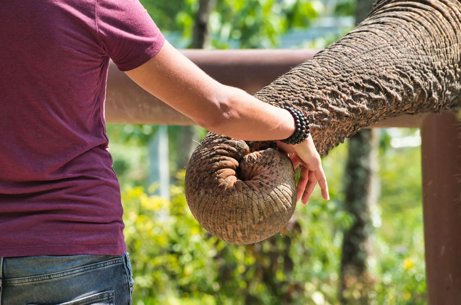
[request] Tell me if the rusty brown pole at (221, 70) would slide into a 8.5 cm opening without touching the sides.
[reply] no
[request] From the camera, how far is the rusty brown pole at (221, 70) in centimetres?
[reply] ~234 cm
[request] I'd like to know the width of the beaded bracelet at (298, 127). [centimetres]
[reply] ~7 cm
